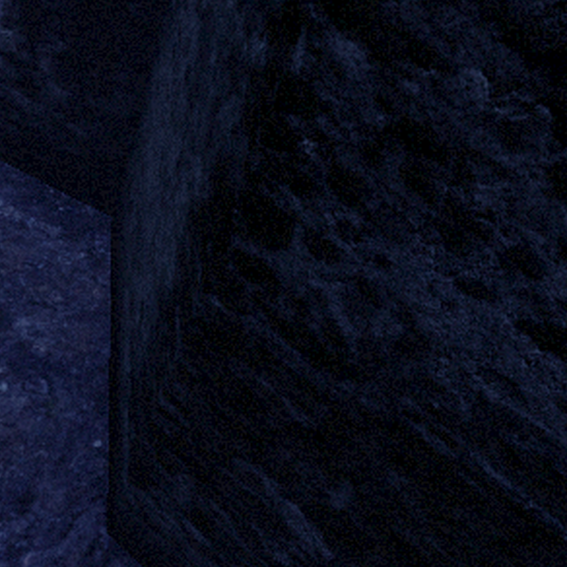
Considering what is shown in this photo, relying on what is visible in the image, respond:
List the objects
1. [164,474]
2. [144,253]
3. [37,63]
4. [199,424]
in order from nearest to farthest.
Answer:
1. [199,424]
2. [164,474]
3. [144,253]
4. [37,63]

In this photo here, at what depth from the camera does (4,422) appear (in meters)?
4.58

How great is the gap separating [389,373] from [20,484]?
2.92 m

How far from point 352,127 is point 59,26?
4.12m

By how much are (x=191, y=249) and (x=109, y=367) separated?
2300mm

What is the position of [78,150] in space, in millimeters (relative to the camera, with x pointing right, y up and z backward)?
(-1775, 1224, -5928)

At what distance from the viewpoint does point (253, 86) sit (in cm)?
246

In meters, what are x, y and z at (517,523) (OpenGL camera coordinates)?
(0.89, -0.90, -2.31)

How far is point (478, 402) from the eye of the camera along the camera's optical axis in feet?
7.18

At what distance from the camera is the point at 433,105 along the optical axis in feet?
5.99

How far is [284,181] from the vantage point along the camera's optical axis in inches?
90.4

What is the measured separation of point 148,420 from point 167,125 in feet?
5.98

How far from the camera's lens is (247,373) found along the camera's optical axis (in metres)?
2.86

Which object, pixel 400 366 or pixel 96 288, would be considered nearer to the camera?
pixel 400 366

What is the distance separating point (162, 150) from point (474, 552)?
300 cm

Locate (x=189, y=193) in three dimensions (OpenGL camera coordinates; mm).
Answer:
(-453, 475, -3291)

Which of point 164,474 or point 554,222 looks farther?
point 164,474

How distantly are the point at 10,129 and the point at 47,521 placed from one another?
3.52 metres

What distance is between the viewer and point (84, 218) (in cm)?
613

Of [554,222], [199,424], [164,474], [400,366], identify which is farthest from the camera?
[164,474]

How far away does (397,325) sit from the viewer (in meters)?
2.26

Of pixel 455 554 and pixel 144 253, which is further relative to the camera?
pixel 144 253

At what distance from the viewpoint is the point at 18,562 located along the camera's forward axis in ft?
13.2
